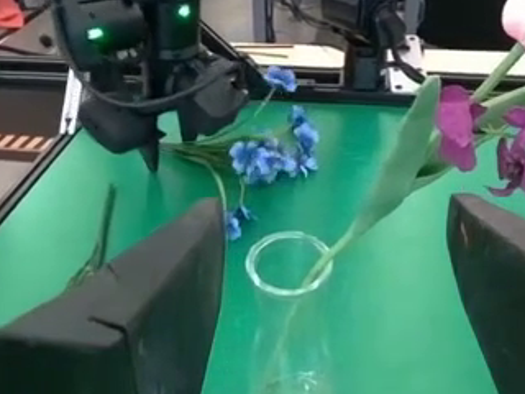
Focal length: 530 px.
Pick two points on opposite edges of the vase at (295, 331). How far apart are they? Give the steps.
Actual span ≈ 4.0 cm
Opposite edges: (256, 333), (325, 331)
Span in pixels = √((325 − 256)² + (333 − 331)²) = 69 px
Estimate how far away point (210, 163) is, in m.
0.596
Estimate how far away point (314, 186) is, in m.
0.564
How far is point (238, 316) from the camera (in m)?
0.428
